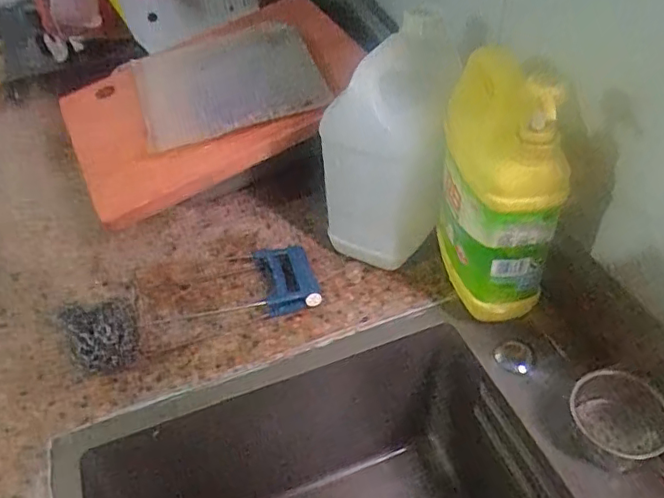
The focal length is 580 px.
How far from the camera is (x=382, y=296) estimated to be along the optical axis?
58.1 centimetres

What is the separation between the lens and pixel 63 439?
492mm

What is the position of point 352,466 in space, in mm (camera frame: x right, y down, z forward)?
(23, 245, 650)

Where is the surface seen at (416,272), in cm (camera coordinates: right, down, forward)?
(8.8, 2.5, 60.3)

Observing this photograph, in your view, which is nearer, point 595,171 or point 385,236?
point 595,171

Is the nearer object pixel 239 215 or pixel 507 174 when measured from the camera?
pixel 507 174

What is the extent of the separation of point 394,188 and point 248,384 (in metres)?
0.222

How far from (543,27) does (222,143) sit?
0.321m

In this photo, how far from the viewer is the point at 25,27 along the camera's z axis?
877mm

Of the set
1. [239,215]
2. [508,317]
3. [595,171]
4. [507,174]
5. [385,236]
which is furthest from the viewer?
[239,215]

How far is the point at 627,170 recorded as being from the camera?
0.459 metres

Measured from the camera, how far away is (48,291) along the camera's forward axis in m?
0.623

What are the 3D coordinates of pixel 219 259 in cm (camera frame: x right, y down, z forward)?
(-12.3, 1.1, 63.2)

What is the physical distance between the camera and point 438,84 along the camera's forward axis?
1.896 feet

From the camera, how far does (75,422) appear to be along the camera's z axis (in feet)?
1.652

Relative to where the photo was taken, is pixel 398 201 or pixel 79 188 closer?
pixel 398 201

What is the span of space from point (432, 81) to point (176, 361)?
36.7cm

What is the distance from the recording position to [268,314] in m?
0.561

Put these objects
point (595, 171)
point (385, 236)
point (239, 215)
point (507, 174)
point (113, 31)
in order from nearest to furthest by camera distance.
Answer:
point (507, 174)
point (595, 171)
point (385, 236)
point (239, 215)
point (113, 31)

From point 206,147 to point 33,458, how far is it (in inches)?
12.80

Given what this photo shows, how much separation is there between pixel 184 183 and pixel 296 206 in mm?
153

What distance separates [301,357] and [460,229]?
185mm

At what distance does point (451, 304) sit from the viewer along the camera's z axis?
1.848 ft
